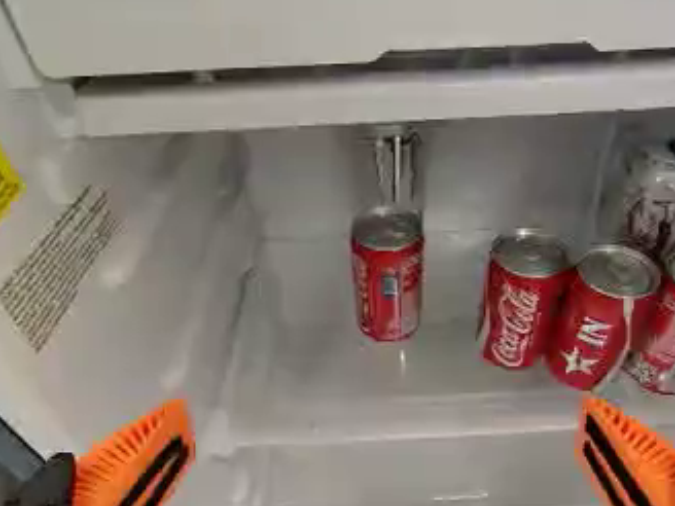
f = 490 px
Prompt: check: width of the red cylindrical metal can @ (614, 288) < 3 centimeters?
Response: Nope.

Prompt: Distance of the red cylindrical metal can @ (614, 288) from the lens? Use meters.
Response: I'd estimate 0.319 meters.

